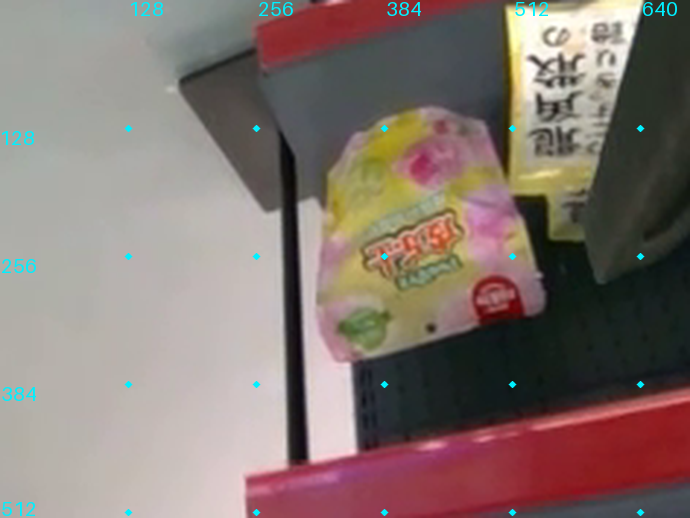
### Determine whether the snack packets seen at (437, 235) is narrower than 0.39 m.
Yep.

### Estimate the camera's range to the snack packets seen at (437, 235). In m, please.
About 0.750 m.

